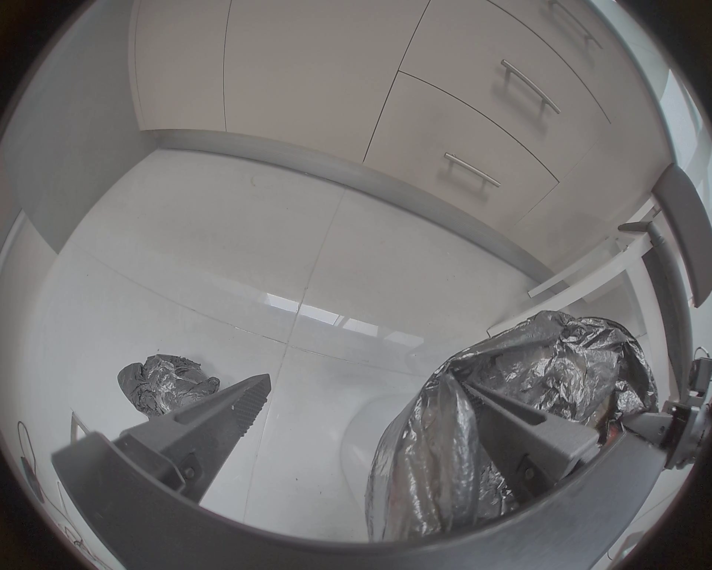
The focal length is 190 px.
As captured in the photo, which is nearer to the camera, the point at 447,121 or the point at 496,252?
the point at 447,121

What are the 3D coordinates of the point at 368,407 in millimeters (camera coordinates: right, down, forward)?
(20, 200, 282)

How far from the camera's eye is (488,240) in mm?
565

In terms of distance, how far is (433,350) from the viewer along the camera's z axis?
36.4 centimetres

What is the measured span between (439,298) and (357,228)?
25.9 cm

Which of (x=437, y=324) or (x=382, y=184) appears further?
(x=382, y=184)

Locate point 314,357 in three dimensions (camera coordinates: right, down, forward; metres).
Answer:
(-0.067, 0.117, 0.297)

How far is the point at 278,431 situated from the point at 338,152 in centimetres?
55.5

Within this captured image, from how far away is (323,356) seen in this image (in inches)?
11.89

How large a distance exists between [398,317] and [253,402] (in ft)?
1.075

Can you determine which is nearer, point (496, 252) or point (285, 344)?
point (285, 344)

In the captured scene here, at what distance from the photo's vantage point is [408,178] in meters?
0.418

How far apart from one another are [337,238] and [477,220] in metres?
0.426

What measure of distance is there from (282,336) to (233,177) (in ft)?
1.495

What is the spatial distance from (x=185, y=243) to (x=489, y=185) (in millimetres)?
697

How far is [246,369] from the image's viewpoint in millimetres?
257

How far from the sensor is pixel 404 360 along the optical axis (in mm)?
337

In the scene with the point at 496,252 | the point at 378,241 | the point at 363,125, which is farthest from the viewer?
the point at 496,252

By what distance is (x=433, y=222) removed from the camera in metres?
0.571

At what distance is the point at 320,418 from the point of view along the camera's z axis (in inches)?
10.03

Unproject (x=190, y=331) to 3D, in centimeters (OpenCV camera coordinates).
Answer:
(-27.5, 7.7, 25.0)

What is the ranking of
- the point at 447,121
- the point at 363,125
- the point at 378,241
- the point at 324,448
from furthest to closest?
the point at 378,241 → the point at 363,125 → the point at 447,121 → the point at 324,448

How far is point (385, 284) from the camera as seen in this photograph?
0.404 meters
